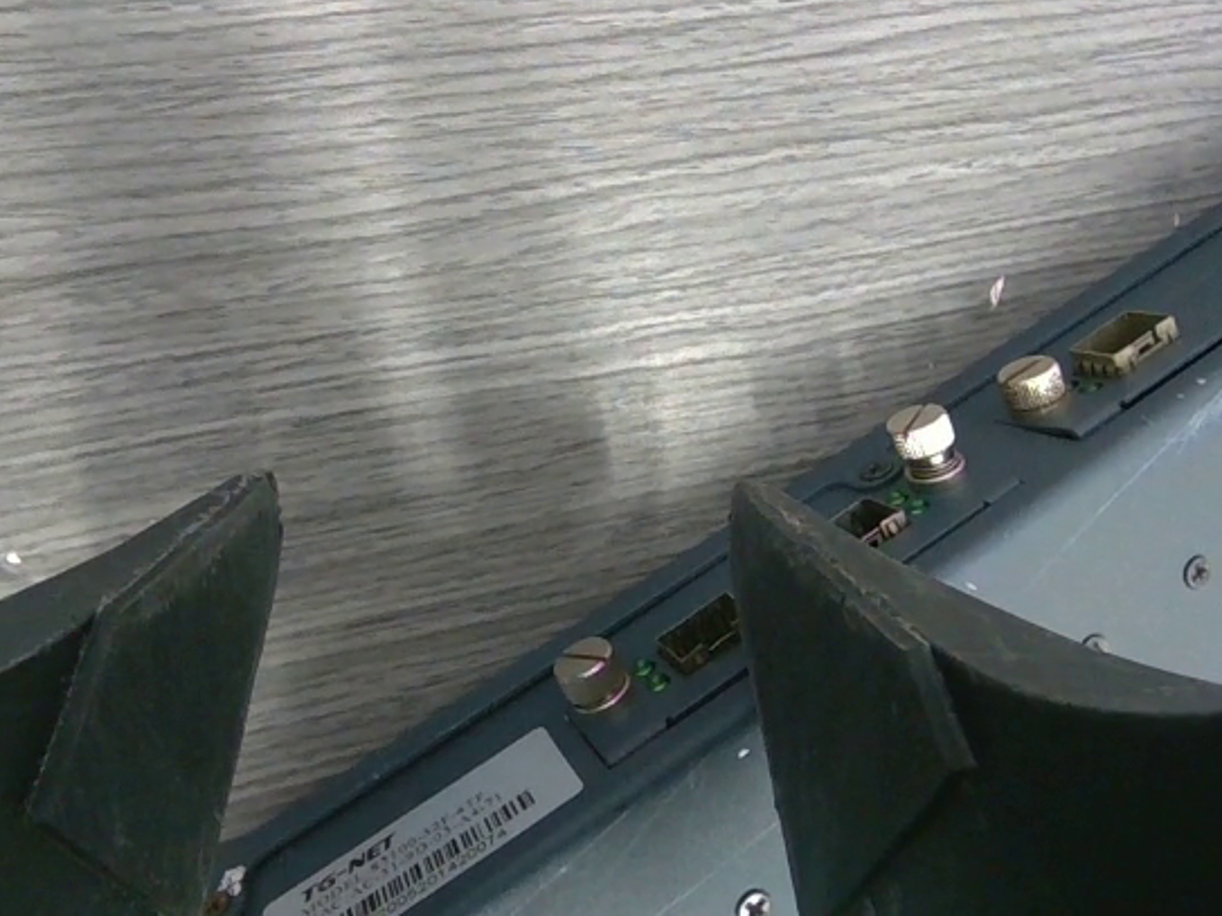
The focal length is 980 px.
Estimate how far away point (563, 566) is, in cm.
17.2
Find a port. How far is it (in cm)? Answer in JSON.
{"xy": [1137, 331], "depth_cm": 17.2}
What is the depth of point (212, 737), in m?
0.118
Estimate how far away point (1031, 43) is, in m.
0.188
